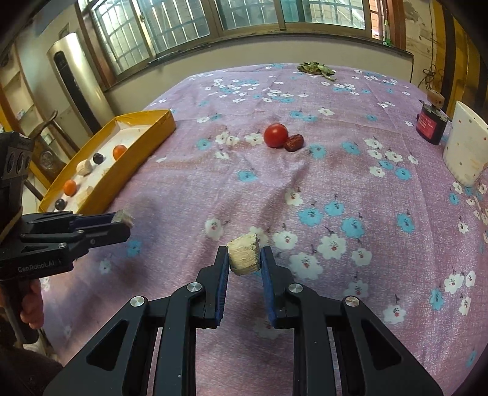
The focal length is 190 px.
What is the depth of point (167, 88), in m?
1.296
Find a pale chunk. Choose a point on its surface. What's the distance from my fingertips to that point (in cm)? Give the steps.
Where the fingertips would meet: at (244, 255), depth: about 12.9 cm
Pale chunk: at (244, 257), depth: about 10.8 cm
Forward = object depth - fingertip depth = 10.8 - 12.9 = -2.1 cm
Right of the fingertips: about 0.0 cm
Down from the fingertips: about -0.4 cm
Distance = sqrt(forward^2 + right^2 + down^2) = sqrt((-2.1)^2 + 0.0^2 + (-0.4)^2) = 2.1 cm
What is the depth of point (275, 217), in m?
0.167
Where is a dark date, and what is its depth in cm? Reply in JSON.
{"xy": [294, 142], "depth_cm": 20.9}
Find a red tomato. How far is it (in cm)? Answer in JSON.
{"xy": [276, 135], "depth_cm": 21.2}
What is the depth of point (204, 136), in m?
0.280
